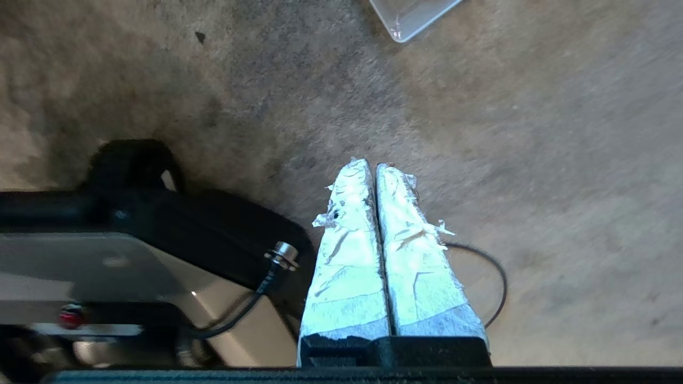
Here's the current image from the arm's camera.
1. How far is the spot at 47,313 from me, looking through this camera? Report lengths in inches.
The z-distance from the camera to the spot at 47,313 is 14.4 inches.
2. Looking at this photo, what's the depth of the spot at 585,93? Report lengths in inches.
The camera sees the spot at 585,93 at a depth of 18.1 inches.
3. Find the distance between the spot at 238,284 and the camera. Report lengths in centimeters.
From the lens, the spot at 238,284 is about 35.0 centimeters away.
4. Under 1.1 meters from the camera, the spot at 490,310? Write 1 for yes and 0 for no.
1
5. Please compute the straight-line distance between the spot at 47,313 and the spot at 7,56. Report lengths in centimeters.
Straight-line distance, the spot at 47,313 to the spot at 7,56: 36.4 centimeters.
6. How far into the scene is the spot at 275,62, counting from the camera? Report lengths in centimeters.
The spot at 275,62 lies at roughly 45.6 centimeters from the camera.
